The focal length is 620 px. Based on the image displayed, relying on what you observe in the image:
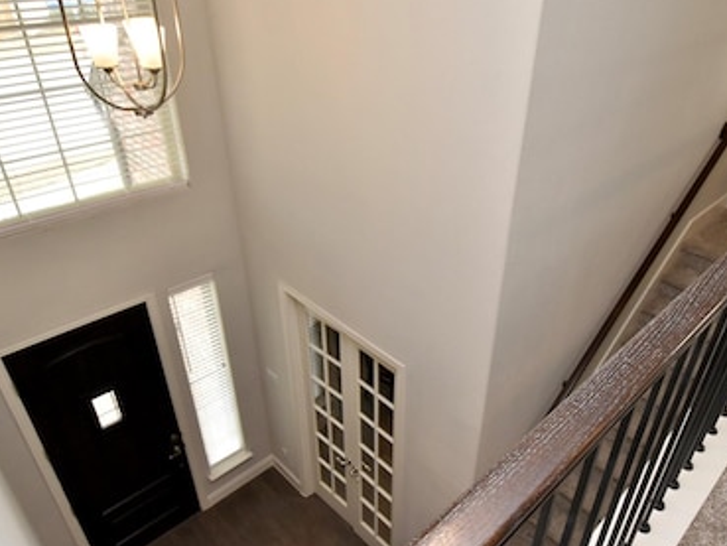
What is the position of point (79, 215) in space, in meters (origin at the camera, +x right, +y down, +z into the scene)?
(-1.68, -0.34, 3.81)

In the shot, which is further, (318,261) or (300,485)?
(300,485)

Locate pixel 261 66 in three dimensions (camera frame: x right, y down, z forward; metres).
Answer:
(-0.58, -1.20, 3.65)

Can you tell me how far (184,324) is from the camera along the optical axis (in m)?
4.68

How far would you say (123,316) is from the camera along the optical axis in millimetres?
4319

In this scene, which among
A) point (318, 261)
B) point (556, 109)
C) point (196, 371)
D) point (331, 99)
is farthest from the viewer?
point (196, 371)

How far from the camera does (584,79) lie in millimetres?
2664

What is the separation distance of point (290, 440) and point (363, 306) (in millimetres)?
2069

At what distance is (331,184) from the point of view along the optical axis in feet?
11.6

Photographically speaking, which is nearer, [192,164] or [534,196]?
[534,196]

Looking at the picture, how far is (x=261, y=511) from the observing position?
5228mm

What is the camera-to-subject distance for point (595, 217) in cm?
341

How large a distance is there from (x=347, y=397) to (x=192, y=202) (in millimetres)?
1743

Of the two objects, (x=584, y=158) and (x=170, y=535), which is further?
(x=170, y=535)

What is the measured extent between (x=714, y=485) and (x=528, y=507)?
1.40 meters

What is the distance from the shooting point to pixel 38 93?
3.47 metres

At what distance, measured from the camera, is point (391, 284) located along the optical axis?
3.42 m

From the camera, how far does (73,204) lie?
12.4 feet

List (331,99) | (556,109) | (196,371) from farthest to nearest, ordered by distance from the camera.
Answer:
(196,371) → (331,99) → (556,109)

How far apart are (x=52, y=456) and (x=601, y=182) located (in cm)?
399

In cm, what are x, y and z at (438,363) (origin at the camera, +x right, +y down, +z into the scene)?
(42, 50, 335)

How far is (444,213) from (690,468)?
5.07 feet

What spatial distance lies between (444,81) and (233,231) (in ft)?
7.96
